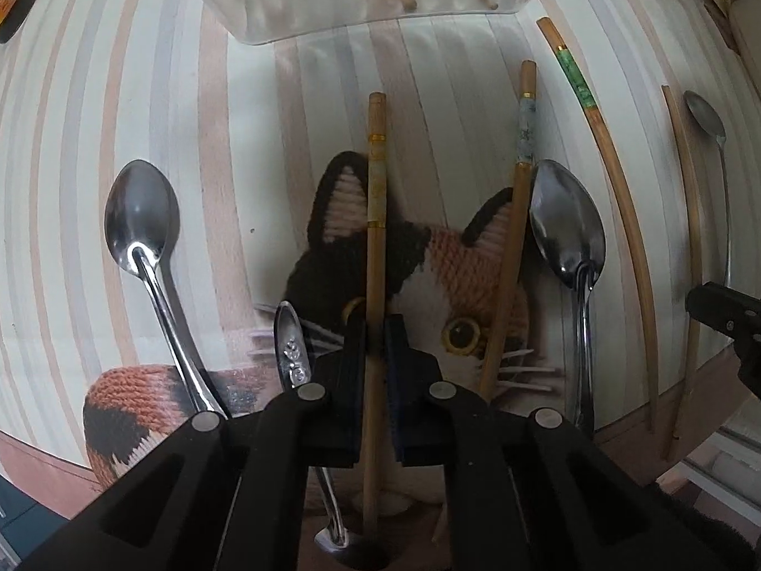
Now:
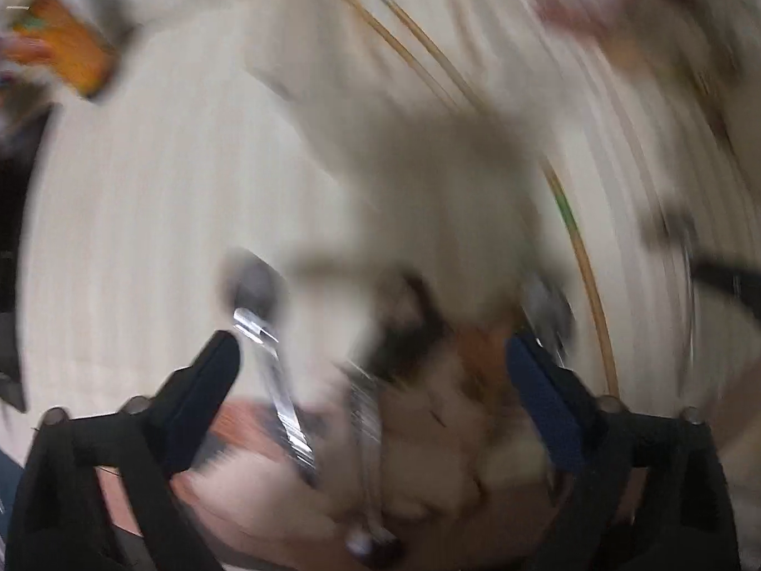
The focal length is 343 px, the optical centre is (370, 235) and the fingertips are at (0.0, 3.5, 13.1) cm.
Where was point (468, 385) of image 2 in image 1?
[456, 330]
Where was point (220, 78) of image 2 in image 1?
out of view
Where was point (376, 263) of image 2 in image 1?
[313, 158]
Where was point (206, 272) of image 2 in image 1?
[93, 197]
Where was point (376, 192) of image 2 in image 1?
[308, 61]
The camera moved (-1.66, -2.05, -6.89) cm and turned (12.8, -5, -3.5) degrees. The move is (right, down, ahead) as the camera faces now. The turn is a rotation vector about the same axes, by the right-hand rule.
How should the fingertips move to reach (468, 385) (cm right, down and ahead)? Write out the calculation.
Same point in image 1: (456, 330)
Lens distortion: too large to triangulate
Depth by eye ≈ 18.4 cm
Right of the camera ≈ 5.8 cm
Down from the camera ≈ 8.9 cm
Offset = (right, down, depth) - fingertips = (5.8, 8.9, 18.4) - (0.0, 3.5, 13.1) = (5.8, 5.4, 5.3) cm
Between the fingers? no
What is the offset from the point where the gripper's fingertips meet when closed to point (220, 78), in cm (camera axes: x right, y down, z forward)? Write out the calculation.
Same point in image 1: out of view, so can't triangulate
Depth by eye ≈ 26.0 cm
Right of the camera ≈ -13.3 cm
Down from the camera ≈ -13.9 cm
Offset = (right, down, depth) - fingertips = (-13.3, -13.9, 26.0) - (0.0, 3.5, 13.1) = (-13.3, -17.4, 12.9) cm
Between the fingers? no
